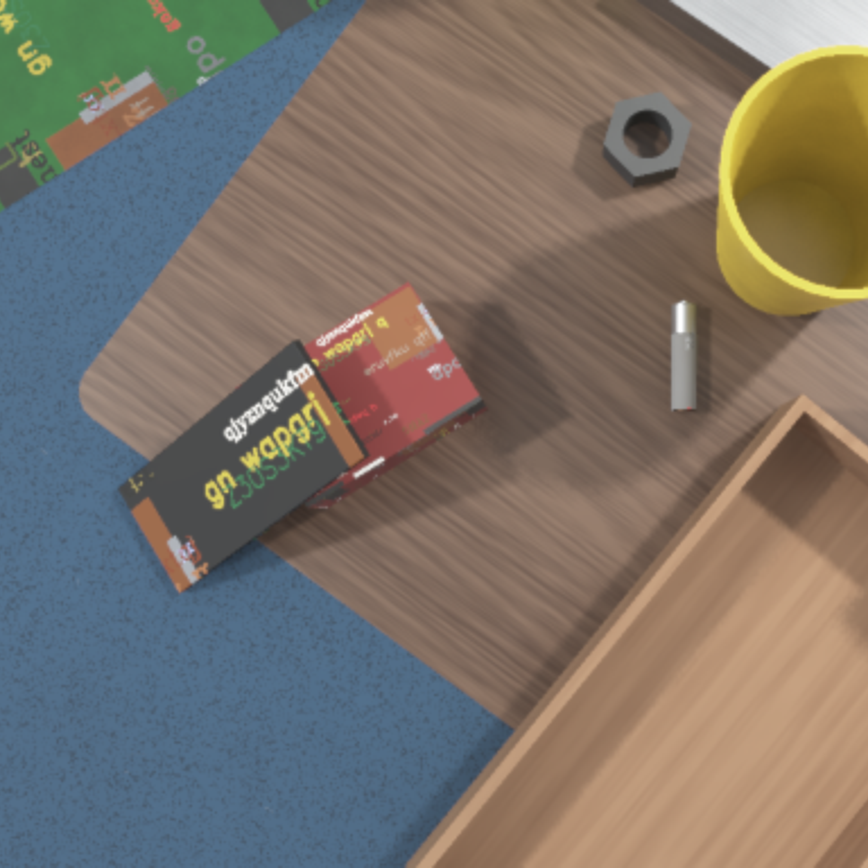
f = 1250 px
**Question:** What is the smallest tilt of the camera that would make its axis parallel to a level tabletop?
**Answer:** 83°

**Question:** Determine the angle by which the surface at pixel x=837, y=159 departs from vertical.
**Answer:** 7°

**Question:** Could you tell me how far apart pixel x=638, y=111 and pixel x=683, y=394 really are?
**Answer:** 11.7cm

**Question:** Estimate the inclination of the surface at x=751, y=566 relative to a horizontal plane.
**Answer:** 0°

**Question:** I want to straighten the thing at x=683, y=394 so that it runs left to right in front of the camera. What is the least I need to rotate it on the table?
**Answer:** 89°

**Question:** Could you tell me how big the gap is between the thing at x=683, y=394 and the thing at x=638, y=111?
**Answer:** 5.2cm

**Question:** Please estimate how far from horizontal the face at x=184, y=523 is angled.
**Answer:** 32°

